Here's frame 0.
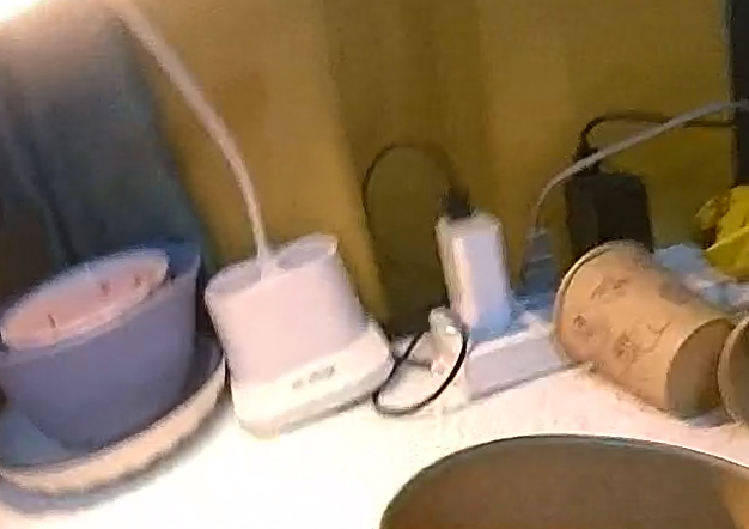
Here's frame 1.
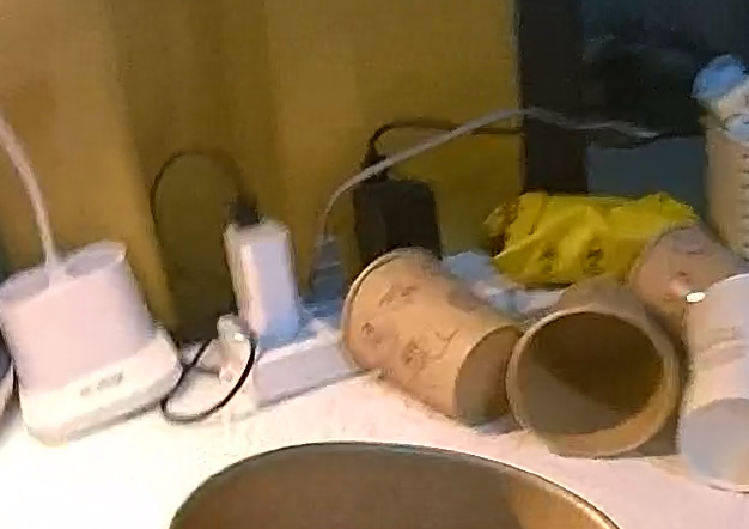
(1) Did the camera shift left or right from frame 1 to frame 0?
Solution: left
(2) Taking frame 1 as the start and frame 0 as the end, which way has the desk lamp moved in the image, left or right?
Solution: right
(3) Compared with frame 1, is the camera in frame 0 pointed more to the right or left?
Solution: left
